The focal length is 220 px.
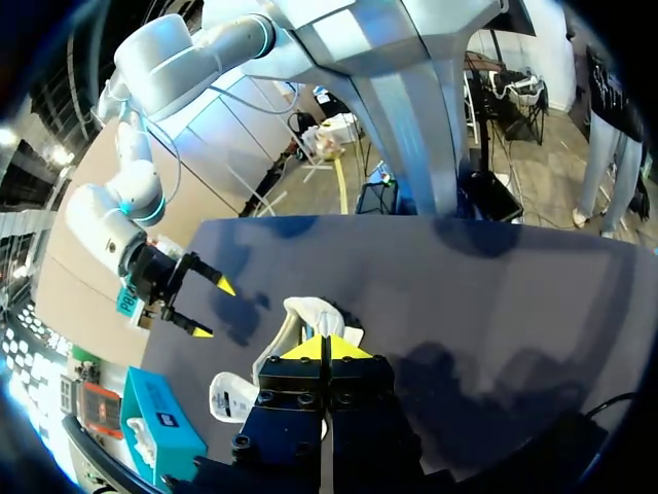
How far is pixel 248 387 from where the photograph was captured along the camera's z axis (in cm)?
22.5

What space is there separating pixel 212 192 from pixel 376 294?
212.6 centimetres

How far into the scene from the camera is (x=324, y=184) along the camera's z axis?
1.930 meters

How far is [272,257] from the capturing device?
510mm

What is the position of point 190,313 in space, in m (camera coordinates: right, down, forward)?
(-0.439, 0.197, 0.580)

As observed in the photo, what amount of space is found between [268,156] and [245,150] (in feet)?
1.125

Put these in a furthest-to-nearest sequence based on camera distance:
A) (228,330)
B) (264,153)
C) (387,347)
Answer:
(264,153)
(228,330)
(387,347)

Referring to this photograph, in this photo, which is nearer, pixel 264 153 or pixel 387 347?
pixel 387 347

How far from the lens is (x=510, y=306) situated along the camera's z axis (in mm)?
219

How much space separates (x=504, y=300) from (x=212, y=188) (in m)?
2.333

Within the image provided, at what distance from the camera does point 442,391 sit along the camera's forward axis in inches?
8.41

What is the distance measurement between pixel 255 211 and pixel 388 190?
1.649 meters

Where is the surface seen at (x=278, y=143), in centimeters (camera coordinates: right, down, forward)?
(-62.0, -136.2, 244.5)

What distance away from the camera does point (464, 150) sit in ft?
1.788

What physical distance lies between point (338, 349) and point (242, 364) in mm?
395

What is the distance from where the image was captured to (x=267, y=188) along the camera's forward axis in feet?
7.976

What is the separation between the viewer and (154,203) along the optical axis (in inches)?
12.61

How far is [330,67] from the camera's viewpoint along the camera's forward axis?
35.3 cm

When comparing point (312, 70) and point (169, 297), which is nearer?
point (169, 297)

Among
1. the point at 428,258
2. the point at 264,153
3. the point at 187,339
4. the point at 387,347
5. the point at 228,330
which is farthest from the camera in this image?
the point at 264,153

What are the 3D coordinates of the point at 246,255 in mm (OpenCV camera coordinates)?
(-224, 10, 571)

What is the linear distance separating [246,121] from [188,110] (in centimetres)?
92.9
